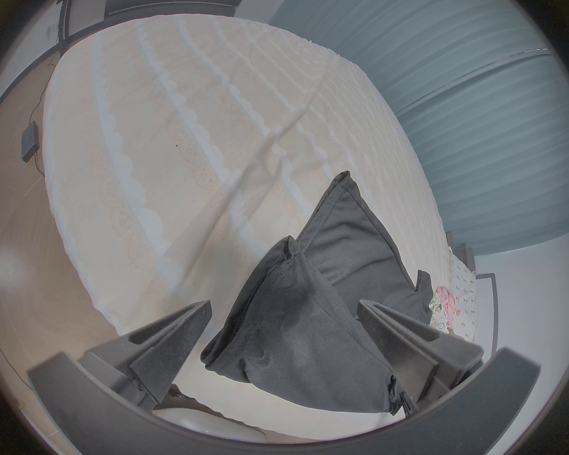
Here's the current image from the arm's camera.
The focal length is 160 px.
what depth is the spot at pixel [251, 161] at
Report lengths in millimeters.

127 millimetres.

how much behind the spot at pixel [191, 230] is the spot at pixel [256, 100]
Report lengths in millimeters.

71 millimetres.

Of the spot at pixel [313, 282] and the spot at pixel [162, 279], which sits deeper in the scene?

The spot at pixel [313, 282].

